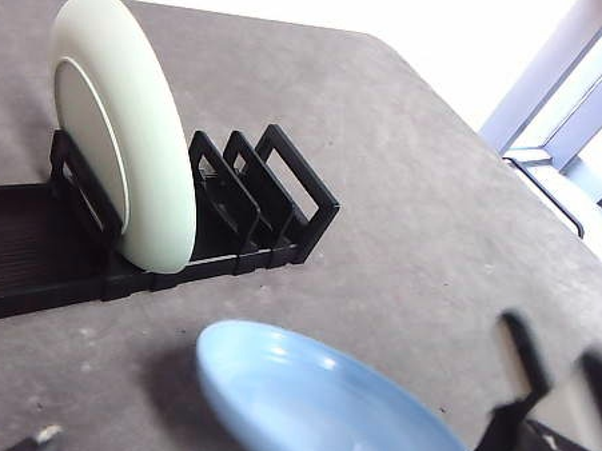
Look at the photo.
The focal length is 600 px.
1. Tell me if the fingertips are on the left or right side of the blue plate at (315, 415) as seen in the image.
left
2. Would a 10cm forward shift leave the gripper's fingertips short of the blue plate at (315, 415)? (yes/no)
yes
